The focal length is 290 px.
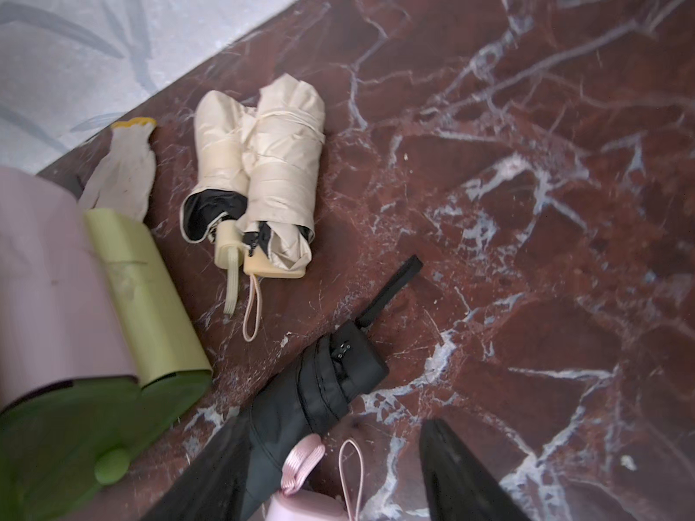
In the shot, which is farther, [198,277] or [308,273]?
[198,277]

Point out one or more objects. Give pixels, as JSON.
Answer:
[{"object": "pink umbrella", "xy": [309, 507]}]

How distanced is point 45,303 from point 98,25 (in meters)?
0.393

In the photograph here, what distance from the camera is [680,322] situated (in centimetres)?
19.3

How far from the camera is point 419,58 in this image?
0.305 meters

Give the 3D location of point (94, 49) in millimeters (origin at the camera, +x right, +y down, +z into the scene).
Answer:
(-354, -275, 394)

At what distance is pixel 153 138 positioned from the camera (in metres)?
0.404

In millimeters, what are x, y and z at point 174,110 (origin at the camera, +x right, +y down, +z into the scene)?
(-246, -198, 405)

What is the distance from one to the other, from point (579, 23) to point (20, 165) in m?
0.811

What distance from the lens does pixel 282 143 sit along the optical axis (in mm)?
256

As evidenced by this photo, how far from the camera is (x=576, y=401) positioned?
19.7cm

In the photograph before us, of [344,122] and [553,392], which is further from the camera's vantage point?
[344,122]

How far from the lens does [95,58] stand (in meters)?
0.403

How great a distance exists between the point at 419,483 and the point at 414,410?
0.145 ft

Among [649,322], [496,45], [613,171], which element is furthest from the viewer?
[496,45]

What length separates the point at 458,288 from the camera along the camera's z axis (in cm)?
23.6

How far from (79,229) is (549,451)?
0.392 meters

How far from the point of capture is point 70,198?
256 millimetres
